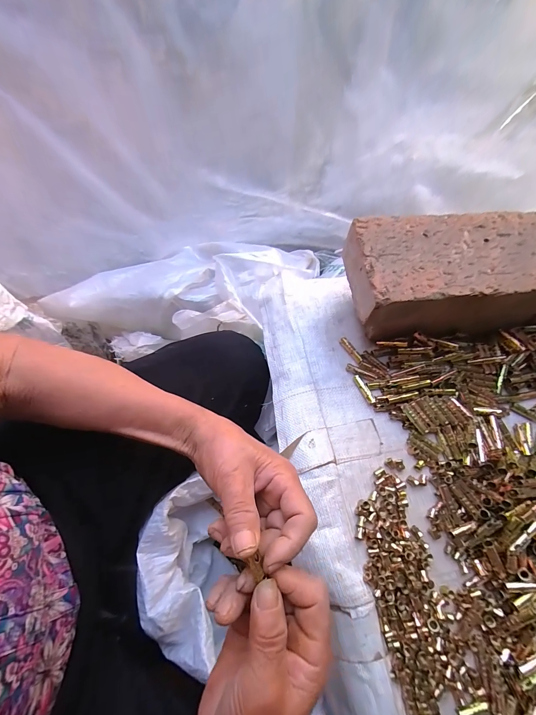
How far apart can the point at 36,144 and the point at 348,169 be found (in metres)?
0.39

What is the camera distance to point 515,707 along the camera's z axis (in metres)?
0.20

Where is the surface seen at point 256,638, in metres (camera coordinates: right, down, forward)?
(-0.007, 0.175, 0.159)

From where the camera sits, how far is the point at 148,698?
26.6 cm

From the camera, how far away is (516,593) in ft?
0.78

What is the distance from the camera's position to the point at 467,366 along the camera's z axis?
37.0 centimetres

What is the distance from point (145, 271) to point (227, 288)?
0.24 m

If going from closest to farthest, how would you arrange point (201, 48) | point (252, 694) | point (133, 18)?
point (252, 694) → point (133, 18) → point (201, 48)

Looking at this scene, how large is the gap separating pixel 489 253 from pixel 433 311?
8.6cm

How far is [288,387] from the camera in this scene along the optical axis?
0.35 metres

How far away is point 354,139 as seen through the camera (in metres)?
0.38

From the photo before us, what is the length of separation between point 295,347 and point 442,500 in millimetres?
240

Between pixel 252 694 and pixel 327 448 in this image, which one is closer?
pixel 252 694

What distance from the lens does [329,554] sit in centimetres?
26.2

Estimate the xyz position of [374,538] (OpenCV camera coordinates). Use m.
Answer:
(0.109, 0.187, 0.269)

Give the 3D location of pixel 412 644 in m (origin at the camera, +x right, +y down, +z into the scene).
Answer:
(0.132, 0.263, 0.229)

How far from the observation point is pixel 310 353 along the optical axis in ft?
1.20

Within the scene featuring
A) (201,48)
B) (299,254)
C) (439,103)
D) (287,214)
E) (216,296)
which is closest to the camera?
(201,48)

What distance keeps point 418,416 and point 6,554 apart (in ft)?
1.28

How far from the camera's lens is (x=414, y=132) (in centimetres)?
37.4

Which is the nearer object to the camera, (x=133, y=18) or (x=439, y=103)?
(x=133, y=18)

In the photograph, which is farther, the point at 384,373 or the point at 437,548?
the point at 384,373

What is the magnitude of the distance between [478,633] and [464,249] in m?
0.38
